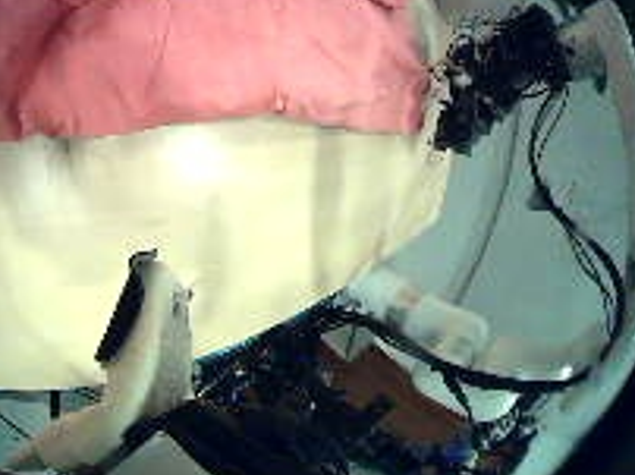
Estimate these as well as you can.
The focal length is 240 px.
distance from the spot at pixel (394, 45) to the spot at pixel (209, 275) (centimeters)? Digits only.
38.9
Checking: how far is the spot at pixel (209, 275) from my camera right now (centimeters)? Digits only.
24.8
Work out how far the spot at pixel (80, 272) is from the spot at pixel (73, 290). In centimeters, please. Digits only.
2.5
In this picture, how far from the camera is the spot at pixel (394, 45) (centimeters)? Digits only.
26.9
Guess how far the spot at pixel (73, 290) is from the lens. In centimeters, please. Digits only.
15.0
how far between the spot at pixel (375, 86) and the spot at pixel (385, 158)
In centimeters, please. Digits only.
12.9
